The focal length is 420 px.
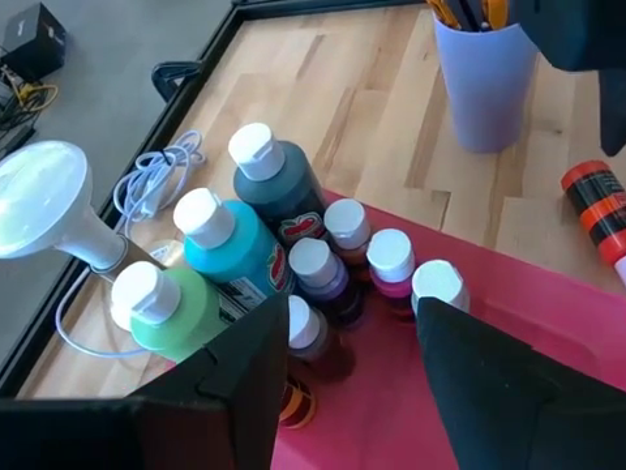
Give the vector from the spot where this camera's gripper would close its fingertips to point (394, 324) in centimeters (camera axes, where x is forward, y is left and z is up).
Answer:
(21.9, -5.3, -5.0)

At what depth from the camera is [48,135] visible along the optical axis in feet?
7.99

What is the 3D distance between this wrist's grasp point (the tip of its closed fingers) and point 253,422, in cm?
4.4

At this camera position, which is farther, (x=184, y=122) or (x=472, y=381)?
(x=184, y=122)

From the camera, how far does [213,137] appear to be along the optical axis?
0.52m

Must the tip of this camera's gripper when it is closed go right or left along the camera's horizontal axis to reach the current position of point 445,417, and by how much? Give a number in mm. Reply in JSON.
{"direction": "right", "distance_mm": 17}

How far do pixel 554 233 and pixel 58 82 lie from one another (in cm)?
319.0

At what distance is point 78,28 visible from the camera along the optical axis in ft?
10.09

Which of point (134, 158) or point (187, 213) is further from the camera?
point (134, 158)

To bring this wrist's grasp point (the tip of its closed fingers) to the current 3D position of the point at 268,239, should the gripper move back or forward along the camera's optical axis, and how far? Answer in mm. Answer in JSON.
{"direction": "forward", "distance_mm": 146}

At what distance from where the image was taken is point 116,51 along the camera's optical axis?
8.852ft

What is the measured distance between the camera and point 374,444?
29.0 cm

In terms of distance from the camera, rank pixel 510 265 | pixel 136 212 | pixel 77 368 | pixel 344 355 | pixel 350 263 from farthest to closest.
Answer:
pixel 136 212 → pixel 77 368 → pixel 344 355 → pixel 350 263 → pixel 510 265

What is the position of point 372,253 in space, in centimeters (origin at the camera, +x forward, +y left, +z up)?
(25.2, -3.5, -1.1)

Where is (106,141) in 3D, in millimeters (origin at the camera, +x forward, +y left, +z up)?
(2205, 1081, 487)

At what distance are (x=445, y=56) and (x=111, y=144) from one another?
7.245ft

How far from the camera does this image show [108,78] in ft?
8.36

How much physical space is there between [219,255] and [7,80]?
340.6 centimetres

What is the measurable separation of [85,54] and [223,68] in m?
2.81

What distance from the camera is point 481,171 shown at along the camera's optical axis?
37.4 centimetres

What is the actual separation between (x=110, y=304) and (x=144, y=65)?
8.000 ft

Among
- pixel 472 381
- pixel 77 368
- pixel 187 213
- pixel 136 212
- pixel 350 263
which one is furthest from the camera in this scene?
pixel 136 212

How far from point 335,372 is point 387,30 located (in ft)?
1.36

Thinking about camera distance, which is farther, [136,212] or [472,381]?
[136,212]

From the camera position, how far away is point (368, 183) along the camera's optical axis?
0.41m

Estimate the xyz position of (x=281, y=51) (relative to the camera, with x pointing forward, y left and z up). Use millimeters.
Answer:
(568, 43, 246)

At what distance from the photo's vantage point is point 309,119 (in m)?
0.48
